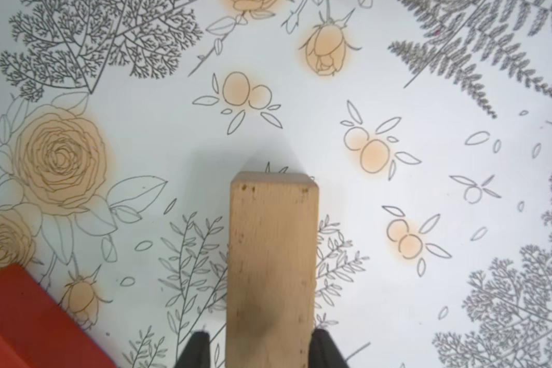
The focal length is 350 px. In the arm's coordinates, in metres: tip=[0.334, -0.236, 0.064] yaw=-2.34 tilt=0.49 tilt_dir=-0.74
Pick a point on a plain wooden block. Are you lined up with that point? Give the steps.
Plain wooden block: at (272, 270)
Where the gripper would land: (255, 315)
Gap right in the image ≈ 0.006 m
Gap up in the image ≈ 0.014 m
Image right, in the arm's axes = (cos(yaw), sin(yaw)) = (cos(-2.34), sin(-2.34)) = (-0.696, -0.718)
Image up, in the arm's axes = (-sin(yaw), cos(yaw)) = (0.718, -0.696)
Move = gap right · image right + gap up · image up = 0.006 · (-0.696, -0.718) + 0.014 · (0.718, -0.696) = (0.006, -0.014) m
Target = tip + move = (0.334, -0.236) + (0.006, -0.014) = (0.340, -0.250) m
Distance to move = √(0.006² + (-0.014)²) = 0.015 m
Lined up (within 0.02 m)? 0.015 < 0.02, so yes
